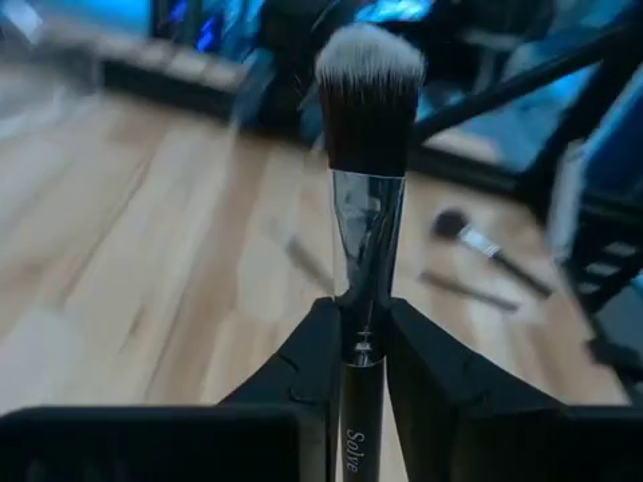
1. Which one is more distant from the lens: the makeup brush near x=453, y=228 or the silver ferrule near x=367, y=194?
the makeup brush
